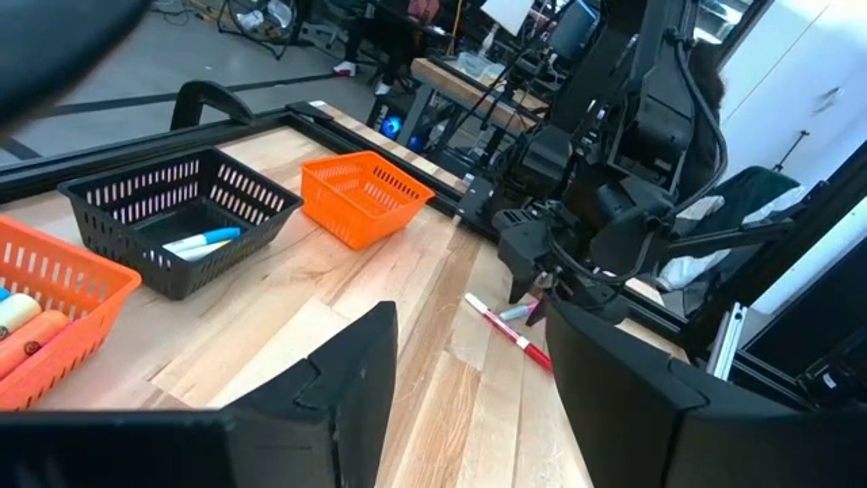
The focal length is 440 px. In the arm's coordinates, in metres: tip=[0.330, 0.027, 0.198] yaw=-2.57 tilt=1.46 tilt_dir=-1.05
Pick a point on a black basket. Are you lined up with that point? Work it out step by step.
Black basket: at (149, 204)
Where the gripper would land if lowered straight down: below the picture
Offset right in the picture ≈ -0.212 m
Offset up in the picture ≈ 0.264 m
Picture right, in the arm's axes = (cos(yaw), sin(yaw)) = (cos(-2.57), sin(-2.57)) = (-0.841, -0.541)
Picture up, in the arm's axes = (-sin(yaw), cos(yaw)) = (0.541, -0.841)
Move = offset right × picture right + offset up × picture up = -0.212 × (-0.841, -0.541) + 0.264 × (0.541, -0.841) = (0.321, -0.107) m
Goal = tip + move = (0.330, 0.027) + (0.321, -0.107) = (0.651, -0.080) m
Length of the move = √(0.321² + (-0.107)²) = 0.338 m
Lined up (within 0.02 m)? 0.338 ≥ 0.02, so no
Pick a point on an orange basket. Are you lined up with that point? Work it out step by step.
Orange basket: at (79, 285)
Where the gripper would land if lowered straight down: below the picture
Offset right in the picture ≈ -0.180 m
Offset up in the picture ≈ 0.135 m
Picture right, in the arm's axes = (cos(yaw), sin(yaw)) = (cos(-2.57), sin(-2.57)) = (-0.841, -0.541)
Picture up, in the arm's axes = (-sin(yaw), cos(yaw)) = (0.541, -0.841)
Move = offset right × picture right + offset up × picture up = -0.180 × (-0.841, -0.541) + 0.135 × (0.541, -0.841) = (0.224, -0.016) m
Goal = tip + move = (0.330, 0.027) + (0.224, -0.016) = (0.554, 0.011) m
Length of the move = √(0.224² + (-0.016)²) = 0.225 m
Lined up (within 0.02 m)? 0.225 ≥ 0.02, so no
